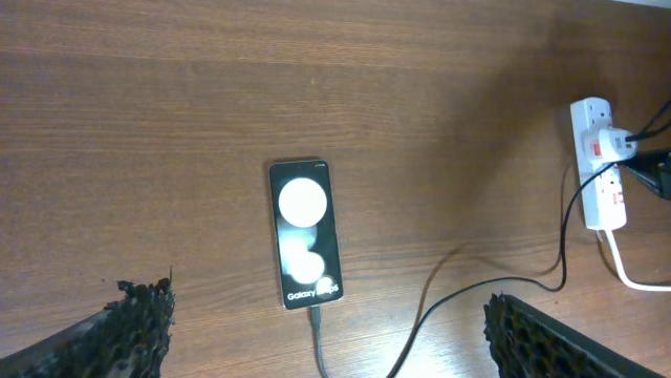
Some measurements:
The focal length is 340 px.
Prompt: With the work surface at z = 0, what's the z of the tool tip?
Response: around 0.301 m

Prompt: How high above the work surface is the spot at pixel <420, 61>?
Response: around 0.000 m

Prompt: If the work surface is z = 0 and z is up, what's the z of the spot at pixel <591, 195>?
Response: around 0.016 m

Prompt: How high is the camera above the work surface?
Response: around 0.395 m

